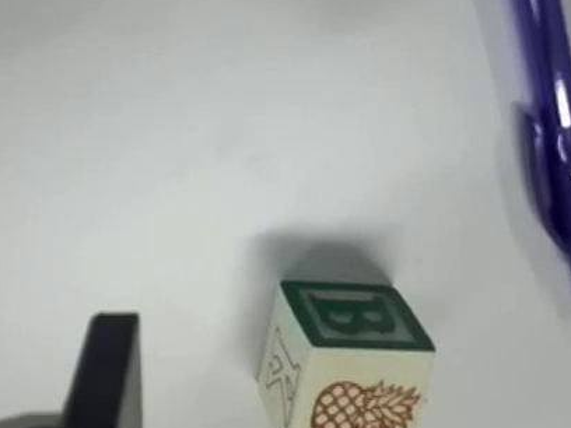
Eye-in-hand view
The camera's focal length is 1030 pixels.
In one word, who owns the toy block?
Unknown
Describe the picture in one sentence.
A wooden toy block with a green letter B on top and a pineapple on one side sits on a white surface, with a shiny purple object at the right edge and a dark gripper finger at the lower left.
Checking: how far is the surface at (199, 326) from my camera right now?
24.5 cm
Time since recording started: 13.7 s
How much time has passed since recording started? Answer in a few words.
13.7 seconds
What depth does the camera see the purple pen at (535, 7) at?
22.2 cm
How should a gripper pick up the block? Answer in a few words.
Grip two opposite sides gently
